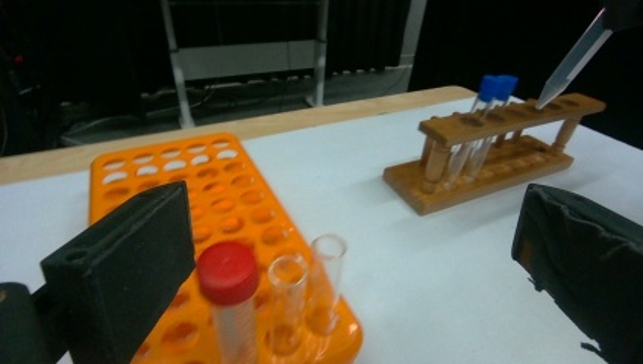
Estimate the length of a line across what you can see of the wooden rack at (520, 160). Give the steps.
True size ≈ 25.7 cm
Edge pixels: (386, 180), (602, 110)
Apparent size = √((602 − 386)² + (180 − 110)²) = 227 px
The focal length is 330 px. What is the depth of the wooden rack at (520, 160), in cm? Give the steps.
Distance from the camera = focal length × true size / apparent size = 330 × 25.7 / 227 = 37.4 cm
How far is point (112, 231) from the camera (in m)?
0.064
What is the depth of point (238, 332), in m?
0.123
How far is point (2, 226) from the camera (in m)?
0.275
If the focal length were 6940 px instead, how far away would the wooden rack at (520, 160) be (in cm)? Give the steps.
Distance from the camera = focal length × true size / apparent size = 6940 × 25.7 / 227 = 785.7 cm
